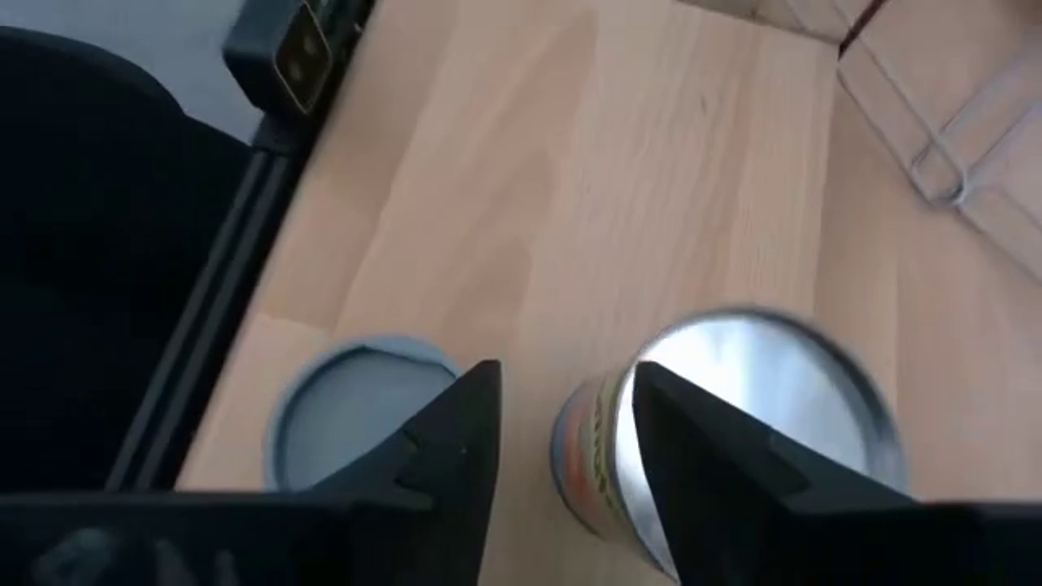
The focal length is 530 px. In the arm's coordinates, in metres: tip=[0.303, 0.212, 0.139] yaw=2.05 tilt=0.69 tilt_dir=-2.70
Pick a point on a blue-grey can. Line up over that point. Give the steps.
Blue-grey can: at (350, 414)
Going straight down, the gripper lands at: (537, 425)
Offset right in the picture ≈ -0.057 m
Offset up in the picture ≈ -0.003 m
Picture right, in the arm's axes = (cos(yaw), sin(yaw)) = (cos(2.05), sin(2.05)) = (-0.461, 0.887)
Picture up, in the arm's axes = (-sin(yaw), cos(yaw)) = (-0.887, -0.461)
Move = offset right * picture right + offset up * picture up = -0.057 * (-0.461, 0.887) + (-0.003) * (-0.887, -0.461) = (0.029, -0.049) m
Goal = tip + move = (0.303, 0.212) + (0.029, -0.049) = (0.332, 0.163) m
Length of the move = sqrt(0.029^2 + (-0.049)^2) = 0.057 m
Lined up to begin with (within 0.02 m)? 0.057 >= 0.02, so no
